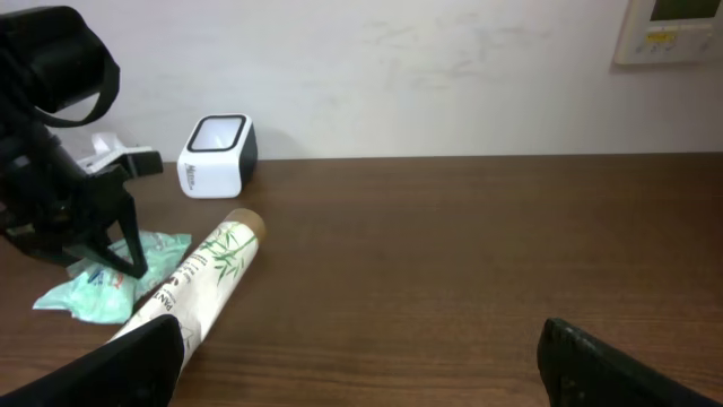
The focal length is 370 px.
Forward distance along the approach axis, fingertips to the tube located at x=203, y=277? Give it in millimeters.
Approx. 166 mm
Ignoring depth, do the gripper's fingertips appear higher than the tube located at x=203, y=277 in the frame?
No
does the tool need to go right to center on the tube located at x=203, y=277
No
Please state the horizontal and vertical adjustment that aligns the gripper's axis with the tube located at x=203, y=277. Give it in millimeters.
Left: 123 mm / down: 103 mm
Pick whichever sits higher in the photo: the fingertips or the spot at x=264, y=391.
The fingertips
